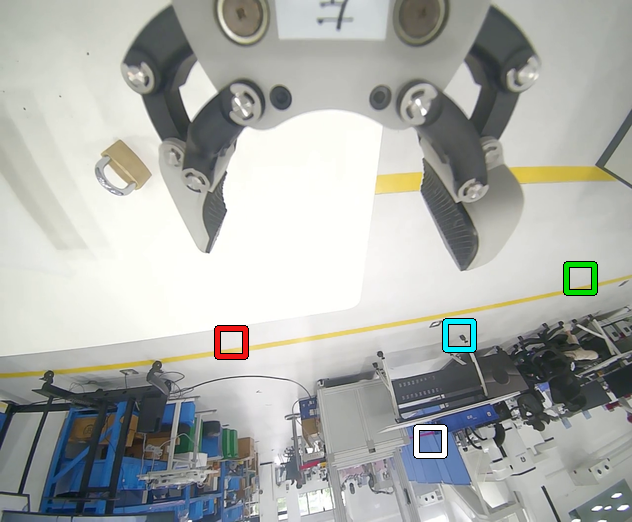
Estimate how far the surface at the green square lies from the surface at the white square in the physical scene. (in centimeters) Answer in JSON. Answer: {"result_cm": 562}
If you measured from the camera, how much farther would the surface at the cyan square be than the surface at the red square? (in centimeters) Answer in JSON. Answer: {"result_cm": 90}
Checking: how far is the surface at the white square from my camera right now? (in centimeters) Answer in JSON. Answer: {"result_cm": 584}
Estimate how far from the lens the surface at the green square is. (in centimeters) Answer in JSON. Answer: {"result_cm": 246}
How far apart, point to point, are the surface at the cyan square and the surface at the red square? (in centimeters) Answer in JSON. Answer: {"result_cm": 269}
